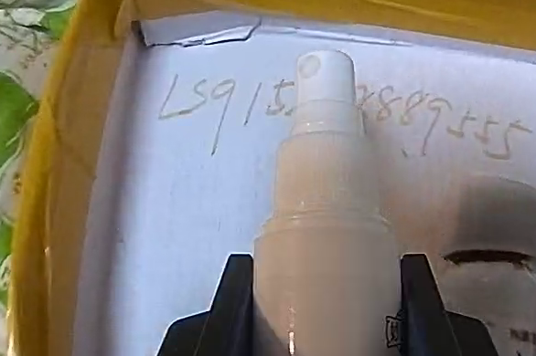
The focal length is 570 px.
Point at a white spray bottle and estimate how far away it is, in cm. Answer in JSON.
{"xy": [325, 345], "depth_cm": 9.1}
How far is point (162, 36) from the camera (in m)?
0.17
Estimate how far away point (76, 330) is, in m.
0.13
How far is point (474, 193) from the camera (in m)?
0.16
